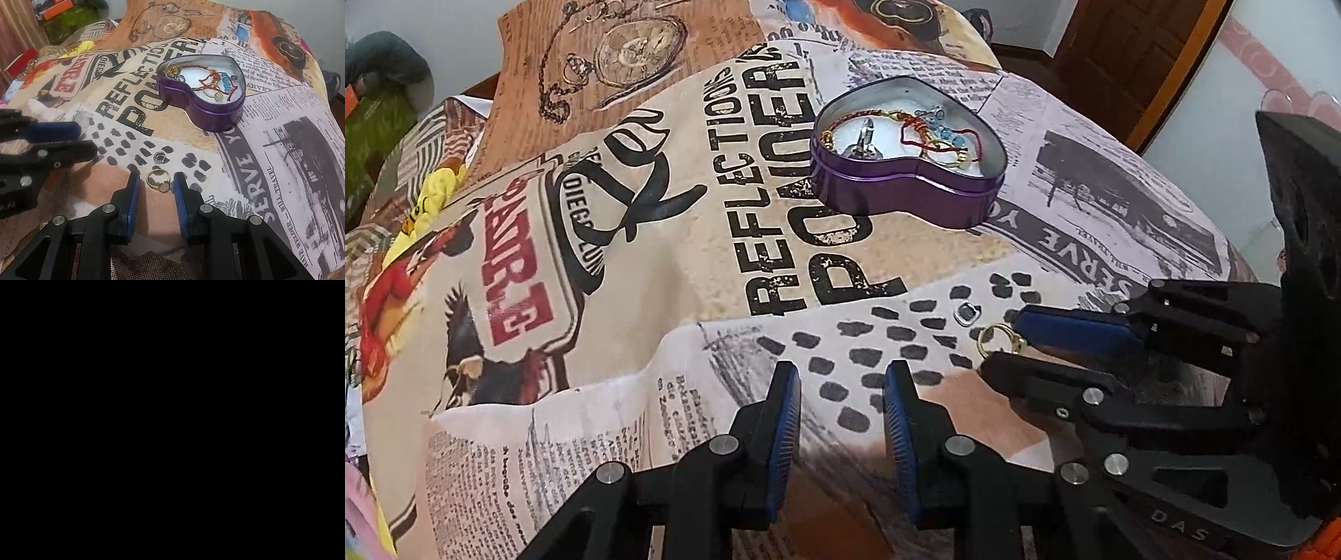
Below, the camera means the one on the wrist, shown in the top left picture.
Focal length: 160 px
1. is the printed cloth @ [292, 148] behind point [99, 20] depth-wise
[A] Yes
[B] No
[B]
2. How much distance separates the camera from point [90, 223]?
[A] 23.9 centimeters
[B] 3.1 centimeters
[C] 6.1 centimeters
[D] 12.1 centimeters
[C]
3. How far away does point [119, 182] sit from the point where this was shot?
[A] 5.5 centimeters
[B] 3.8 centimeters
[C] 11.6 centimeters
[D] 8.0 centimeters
[C]
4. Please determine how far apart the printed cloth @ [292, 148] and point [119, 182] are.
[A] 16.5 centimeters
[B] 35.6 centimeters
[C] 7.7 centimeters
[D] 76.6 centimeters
[A]
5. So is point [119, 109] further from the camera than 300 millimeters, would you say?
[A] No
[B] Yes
[A]
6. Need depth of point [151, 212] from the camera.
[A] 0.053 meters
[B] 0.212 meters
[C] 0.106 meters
[C]
